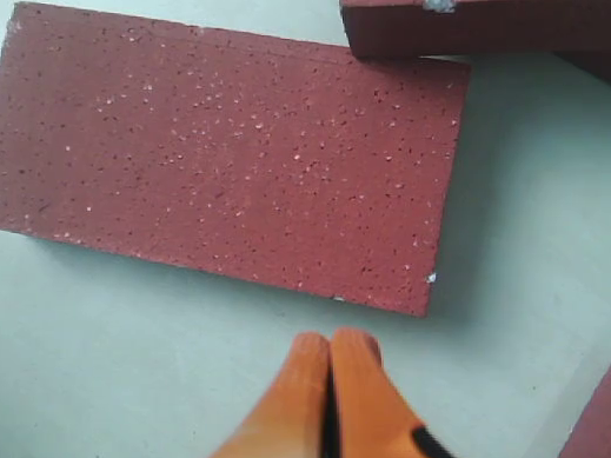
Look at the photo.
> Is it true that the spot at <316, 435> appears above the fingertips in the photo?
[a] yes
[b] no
[b] no
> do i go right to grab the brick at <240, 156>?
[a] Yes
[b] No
[b] No
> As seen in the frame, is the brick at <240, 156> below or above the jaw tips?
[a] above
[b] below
[a] above
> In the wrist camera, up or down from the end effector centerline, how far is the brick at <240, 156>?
Up 0.4 cm.
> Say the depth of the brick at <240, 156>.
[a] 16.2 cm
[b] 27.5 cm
[b] 27.5 cm
